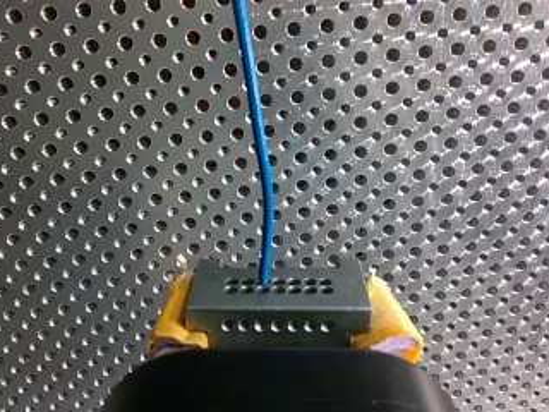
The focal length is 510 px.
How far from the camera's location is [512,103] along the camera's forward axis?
0.342 m

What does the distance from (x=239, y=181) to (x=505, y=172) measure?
18.3cm

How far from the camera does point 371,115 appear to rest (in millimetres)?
336

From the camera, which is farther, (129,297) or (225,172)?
(129,297)

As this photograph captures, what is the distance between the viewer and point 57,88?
31.7cm

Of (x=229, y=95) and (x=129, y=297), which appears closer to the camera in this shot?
(x=229, y=95)

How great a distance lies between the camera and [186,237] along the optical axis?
36.2 cm

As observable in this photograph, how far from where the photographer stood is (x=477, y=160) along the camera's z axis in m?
0.354

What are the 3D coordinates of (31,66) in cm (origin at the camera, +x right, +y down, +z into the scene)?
(-14.5, -8.3, 31.1)

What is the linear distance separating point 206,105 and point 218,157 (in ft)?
0.111

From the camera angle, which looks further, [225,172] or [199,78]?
[225,172]

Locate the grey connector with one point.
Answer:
[278, 297]

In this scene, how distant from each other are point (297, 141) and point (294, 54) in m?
0.055

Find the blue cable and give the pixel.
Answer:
(263, 172)

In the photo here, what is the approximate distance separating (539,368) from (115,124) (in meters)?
0.385

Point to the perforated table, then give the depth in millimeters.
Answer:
[462, 172], 356 millimeters

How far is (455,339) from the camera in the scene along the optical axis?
0.412 m

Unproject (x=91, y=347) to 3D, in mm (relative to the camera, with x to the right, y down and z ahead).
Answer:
(-140, 109, 394)

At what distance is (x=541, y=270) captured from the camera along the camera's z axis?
39.2 centimetres

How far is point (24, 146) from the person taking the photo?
0.330 metres
